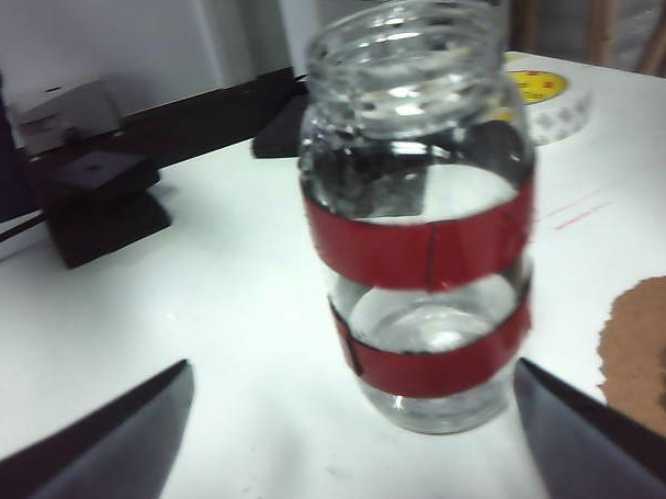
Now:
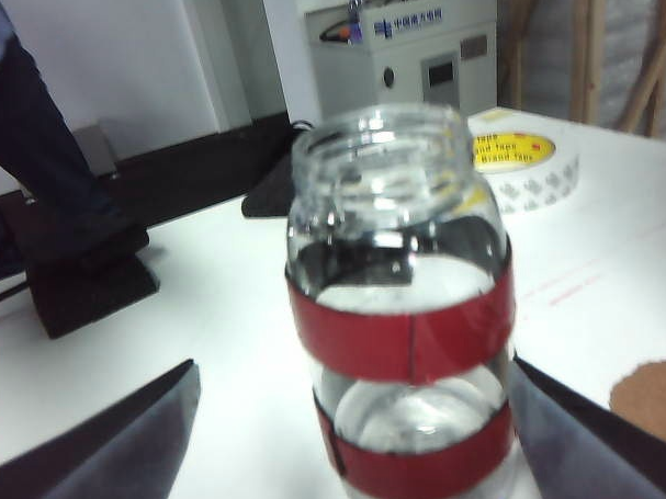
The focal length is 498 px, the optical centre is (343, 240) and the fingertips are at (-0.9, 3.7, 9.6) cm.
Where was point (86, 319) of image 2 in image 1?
[103, 249]
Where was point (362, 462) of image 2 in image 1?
[379, 361]
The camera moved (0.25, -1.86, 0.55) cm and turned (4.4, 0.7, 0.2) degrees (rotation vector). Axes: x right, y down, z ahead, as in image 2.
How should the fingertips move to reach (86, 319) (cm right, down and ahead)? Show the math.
Match in image 1: (103, 249)
Lens distortion: small
Without the rotation = (103, 249) rotated by (-4.4, -0.7, -0.2) degrees = (94, 288)
Parallax in y = 288 - 319 = -31 px
Pixels from centre = 288 - 240 = 48 px
Depth = (focal length * move down - pixels from centre * move ahead) / parallax = (498 * (-1.86) - 48 * 0.55) / (-31) = (-926.28 - 26.4) / (-31) = -952.68 / (-31) = 30.7 cm
Right of the camera = (x - centre x) * depth / focal length = (86 - 343) * 30.7 / 498 = -15.8 cm
Down from the camera = (y - centre y) * depth / focal length = (319 - 240) * 30.7 / 498 = 4.9 cm
Offset = (right, down, depth) - fingertips = (-15.8, 4.9, 30.7) - (-0.9, 3.7, 9.6) = (-14.9, 1.2, 21.1) cm
Between the fingers? no
